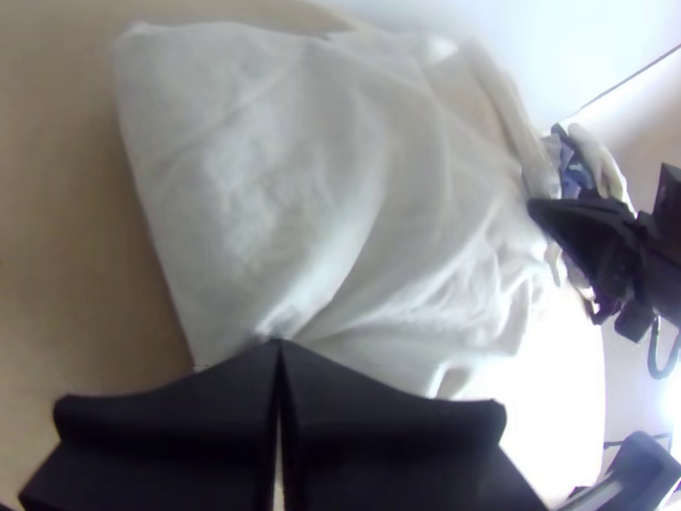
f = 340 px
How far from the camera would you say the spot at pixel (33, 73) is? In m, please. Answer in JSON.
Answer:
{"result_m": 0.104}
Does the spot at pixel (155, 67) lie beyond 0.06 m of the camera? Answer in JSON.
Answer:
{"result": true}
What is the distance between the camera and the spot at pixel (36, 241)? In m, please. Answer in JSON.
Answer:
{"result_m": 0.094}
What distance is the spot at pixel (194, 76) from the camera at? In m, please. Answer in JSON.
Answer:
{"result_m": 0.102}
State how much farther from the camera the spot at pixel (347, 14) is than the spot at pixel (11, 228). In m, please. Answer in JSON.
Answer:
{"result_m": 0.311}
